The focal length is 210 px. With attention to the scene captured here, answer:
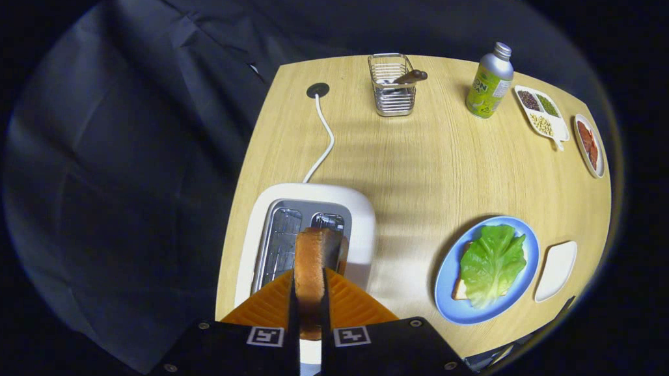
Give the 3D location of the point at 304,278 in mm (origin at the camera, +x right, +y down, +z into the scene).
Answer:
(-16, 59, 111)

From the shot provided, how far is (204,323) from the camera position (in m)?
0.06

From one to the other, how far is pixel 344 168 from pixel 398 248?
185 mm

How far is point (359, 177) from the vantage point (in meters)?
0.37

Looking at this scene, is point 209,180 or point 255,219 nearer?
point 255,219

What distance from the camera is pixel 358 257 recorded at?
17.1 centimetres

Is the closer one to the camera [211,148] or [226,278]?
[226,278]

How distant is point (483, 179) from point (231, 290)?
0.54 meters

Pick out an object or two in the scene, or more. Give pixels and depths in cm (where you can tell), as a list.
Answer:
- blue plate [450, 304]: 24.8 cm
- white toaster [358, 226]: 17.9 cm
- leafy greens [492, 263]
- white cord [332, 140]
- small white tray [556, 270]
- oval dish [589, 145]

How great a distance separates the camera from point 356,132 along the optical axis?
40.2 cm

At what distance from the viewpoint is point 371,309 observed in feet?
0.30

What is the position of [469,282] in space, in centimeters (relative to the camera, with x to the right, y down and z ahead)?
(21.0, 16.2, 24.6)

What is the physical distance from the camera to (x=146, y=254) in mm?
436

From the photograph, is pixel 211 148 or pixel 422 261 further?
pixel 211 148

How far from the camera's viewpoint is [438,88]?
1.265ft

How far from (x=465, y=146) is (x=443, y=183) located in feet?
0.32

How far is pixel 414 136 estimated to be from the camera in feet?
1.21

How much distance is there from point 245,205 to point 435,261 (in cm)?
37.6
